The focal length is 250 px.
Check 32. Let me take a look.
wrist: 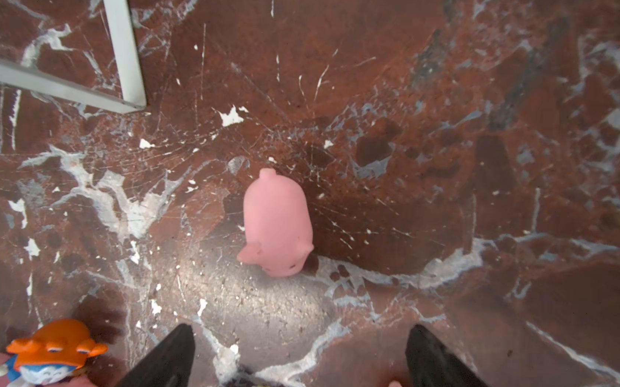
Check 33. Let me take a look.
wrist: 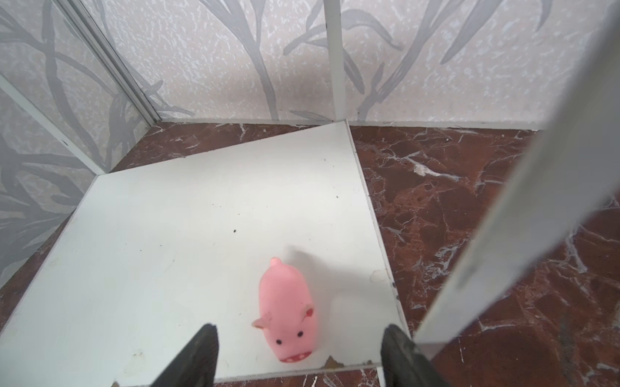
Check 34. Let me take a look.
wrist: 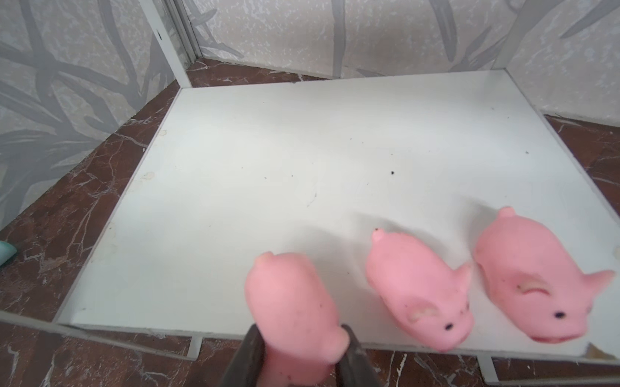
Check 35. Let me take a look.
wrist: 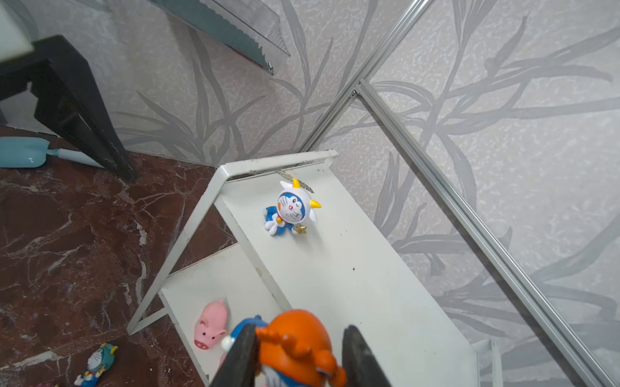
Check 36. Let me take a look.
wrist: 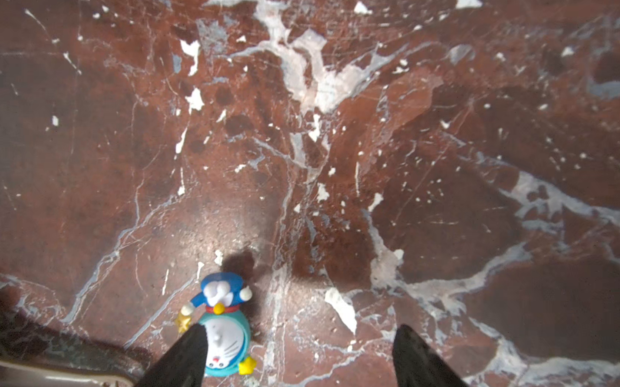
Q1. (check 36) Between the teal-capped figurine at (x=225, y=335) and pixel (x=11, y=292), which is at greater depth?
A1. Pixel (x=11, y=292)

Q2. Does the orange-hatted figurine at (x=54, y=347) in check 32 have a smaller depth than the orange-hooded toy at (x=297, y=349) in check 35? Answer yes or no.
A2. No

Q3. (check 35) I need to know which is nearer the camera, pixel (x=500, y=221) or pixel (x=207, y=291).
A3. Pixel (x=207, y=291)

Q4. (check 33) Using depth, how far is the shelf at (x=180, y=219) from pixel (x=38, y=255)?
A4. 18.8 inches

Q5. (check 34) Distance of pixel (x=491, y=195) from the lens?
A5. 5.9 inches

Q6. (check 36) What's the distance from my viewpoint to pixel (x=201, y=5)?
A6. 4.9 inches

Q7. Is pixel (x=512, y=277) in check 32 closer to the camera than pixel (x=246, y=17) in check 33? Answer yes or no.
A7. Yes

